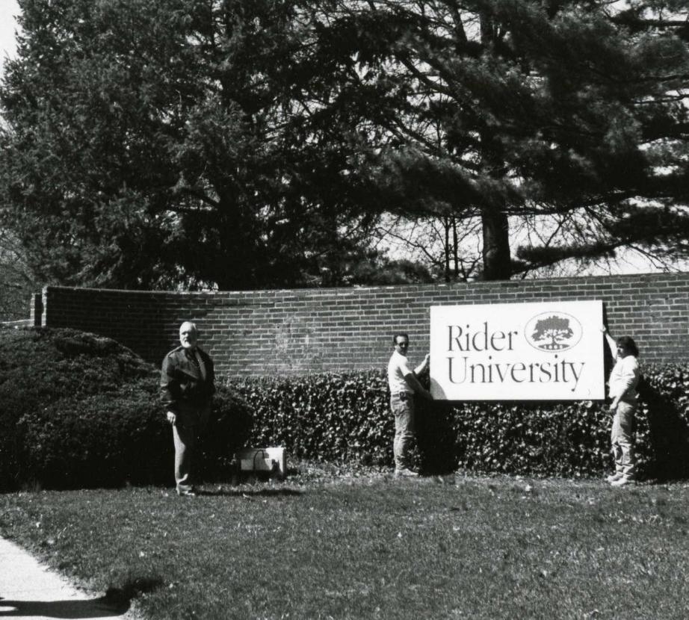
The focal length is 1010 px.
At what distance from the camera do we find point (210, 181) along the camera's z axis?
799 inches

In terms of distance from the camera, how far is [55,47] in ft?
73.6

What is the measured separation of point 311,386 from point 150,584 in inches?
281

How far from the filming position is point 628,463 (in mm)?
11219

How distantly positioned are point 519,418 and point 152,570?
6.78 metres

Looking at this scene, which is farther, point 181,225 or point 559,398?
point 181,225

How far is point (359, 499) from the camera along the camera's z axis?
980cm

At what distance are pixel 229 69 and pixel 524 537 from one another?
49.2 feet

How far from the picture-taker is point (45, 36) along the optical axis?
2245cm

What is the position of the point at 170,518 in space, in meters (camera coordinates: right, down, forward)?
(-1.50, 1.80, 8.66)

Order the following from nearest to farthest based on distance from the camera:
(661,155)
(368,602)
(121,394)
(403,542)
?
(368,602) < (403,542) < (121,394) < (661,155)

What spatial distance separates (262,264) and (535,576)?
51.1ft

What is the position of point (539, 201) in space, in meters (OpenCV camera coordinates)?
(3.36, -1.87, 17.31)

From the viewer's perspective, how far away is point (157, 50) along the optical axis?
67.6 ft

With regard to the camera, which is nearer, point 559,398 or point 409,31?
point 559,398

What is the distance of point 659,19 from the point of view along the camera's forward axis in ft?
58.9

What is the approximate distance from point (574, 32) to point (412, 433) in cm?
737

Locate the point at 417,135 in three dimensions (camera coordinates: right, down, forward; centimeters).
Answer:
(149, -357, 2055)

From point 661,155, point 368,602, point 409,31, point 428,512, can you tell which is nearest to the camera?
point 368,602

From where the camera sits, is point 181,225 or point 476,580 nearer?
point 476,580

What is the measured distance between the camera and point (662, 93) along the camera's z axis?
16.3 m

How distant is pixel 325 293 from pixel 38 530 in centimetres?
693

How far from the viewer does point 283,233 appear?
2155cm
